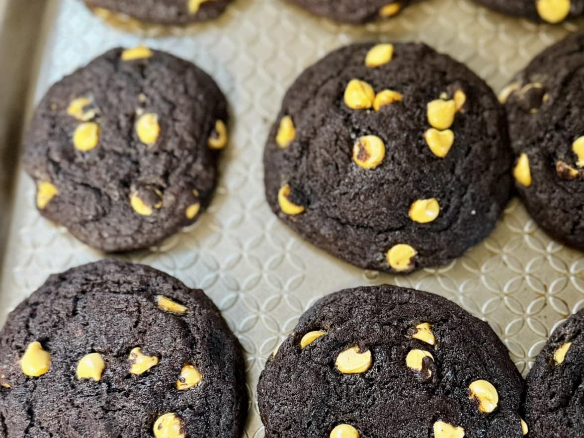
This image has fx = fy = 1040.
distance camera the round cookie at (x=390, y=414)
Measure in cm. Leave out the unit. 35.6
